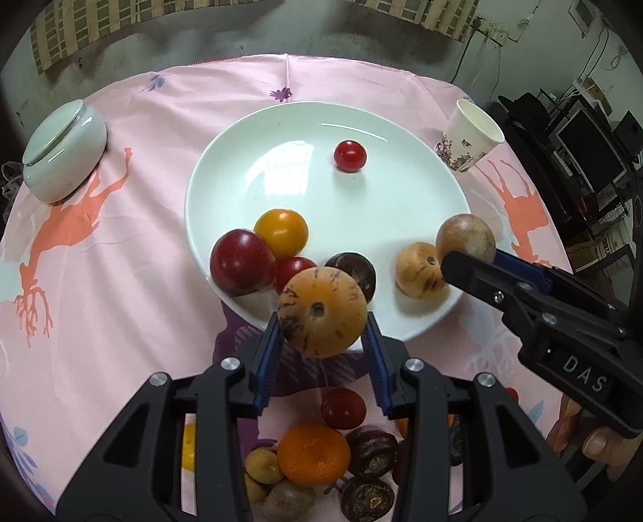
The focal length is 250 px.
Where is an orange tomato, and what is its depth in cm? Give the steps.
Pixel: (281, 232)
Endpoints: (267, 211), (300, 251)
Size in pixels = sqrt((300 - 267)**2 + (251 - 211)**2) = 52 px
Actual size ~ 3.6 cm
Depth = focal length * actual size / size in pixels = 250 * 3.6 / 52 = 17.3 cm
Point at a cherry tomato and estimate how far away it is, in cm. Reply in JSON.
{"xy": [350, 155], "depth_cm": 22.0}
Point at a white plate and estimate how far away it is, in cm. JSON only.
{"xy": [322, 193], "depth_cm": 22.4}
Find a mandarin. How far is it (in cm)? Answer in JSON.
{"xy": [314, 454], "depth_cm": 11.0}
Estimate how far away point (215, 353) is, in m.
0.154
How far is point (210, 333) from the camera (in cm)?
16.0
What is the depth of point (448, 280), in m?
0.120
